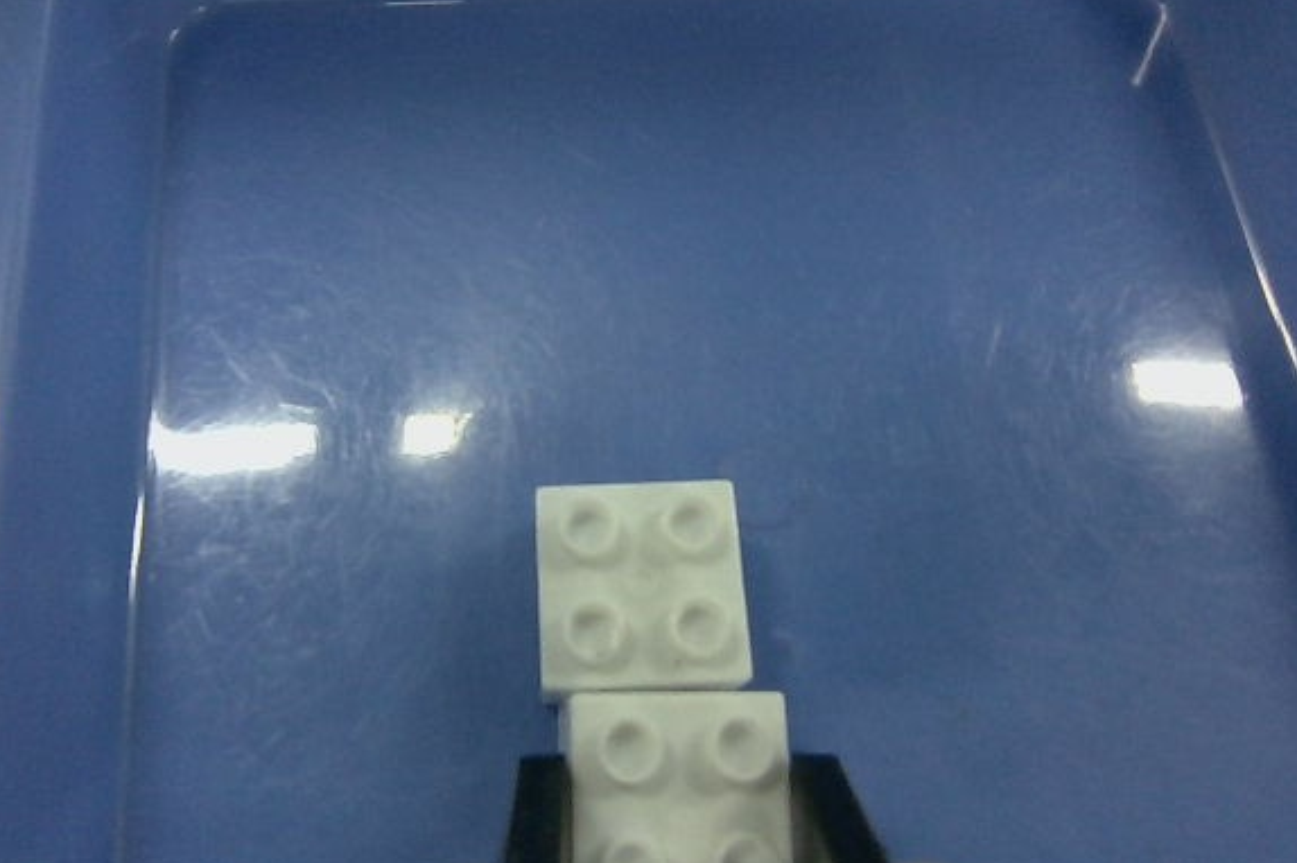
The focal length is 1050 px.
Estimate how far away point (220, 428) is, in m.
0.188
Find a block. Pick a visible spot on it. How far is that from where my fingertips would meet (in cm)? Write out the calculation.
Where the fingertips would meet: pixel (678, 821), depth ≈ 16.0 cm
Block: pixel (638, 561), depth ≈ 16.2 cm
Forward = object depth - fingertip depth = 16.2 - 16.0 = 0.2 cm
Right of the fingertips ≈ -0.6 cm
Down from the fingertips ≈ -3.9 cm
Straight-line distance = √(forward² + right² + down²) = √(0.2² + (-0.6)² + (-3.9)²) = 4.0 cm
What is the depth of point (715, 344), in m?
0.199
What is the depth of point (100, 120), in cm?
19.5
